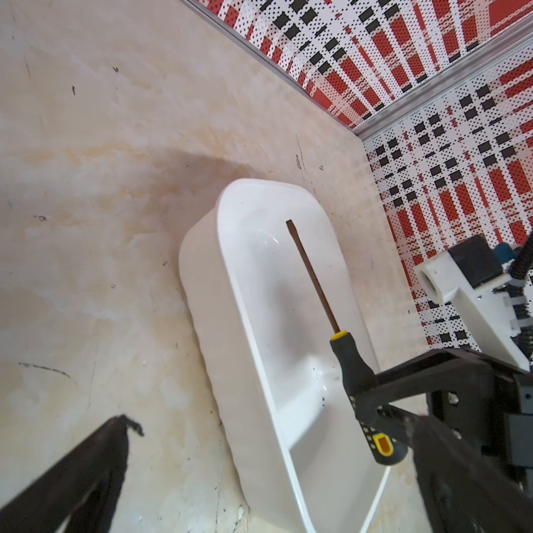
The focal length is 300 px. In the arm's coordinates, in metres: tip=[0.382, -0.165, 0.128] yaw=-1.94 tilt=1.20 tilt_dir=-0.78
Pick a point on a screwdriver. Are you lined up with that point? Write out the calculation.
Screwdriver: pixel (358, 374)
Where the gripper would land, going straight down: (114, 449)
Error right in the picture ≈ 0.140 m
Error up in the picture ≈ 0.046 m
Picture right, in the arm's axes = (cos(yaw), sin(yaw)) = (cos(-1.94), sin(-1.94)) = (-0.361, -0.933)
Picture up, in the arm's axes = (-sin(yaw), cos(yaw)) = (0.933, -0.361)
Move = error right × picture right + error up × picture up = 0.140 × (-0.361, -0.933) + 0.046 × (0.933, -0.361) = (-0.008, -0.147) m
Target = tip + move = (0.382, -0.165) + (-0.008, -0.147) = (0.374, -0.312) m
Length of the move = √((-0.008)² + (-0.147)²) = 0.147 m
Lined up (within 0.02 m)? 0.147 ≥ 0.02, so no
